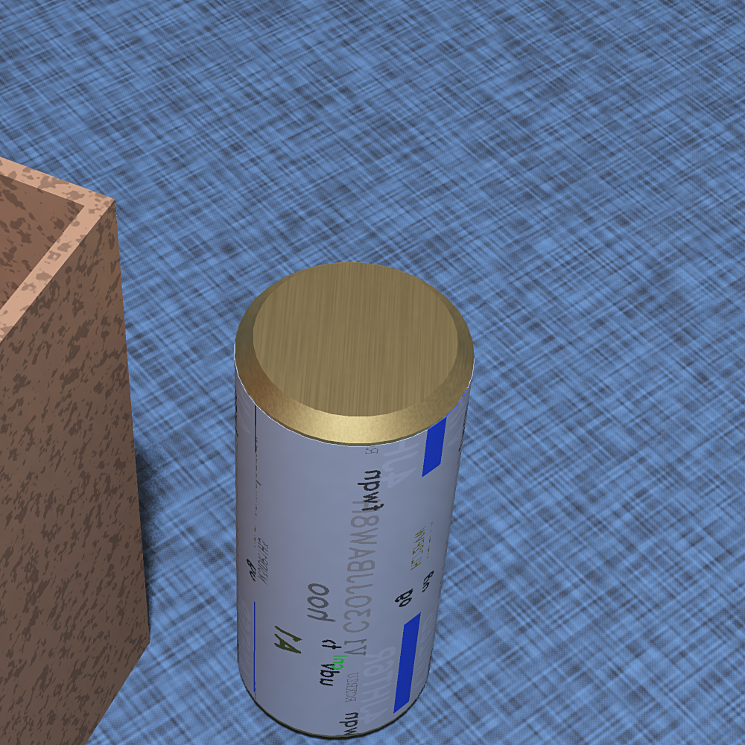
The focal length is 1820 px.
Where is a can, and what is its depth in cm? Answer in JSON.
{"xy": [345, 490], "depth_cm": 39.6}
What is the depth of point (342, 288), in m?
0.407
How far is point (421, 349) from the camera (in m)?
0.396
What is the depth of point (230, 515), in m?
0.529
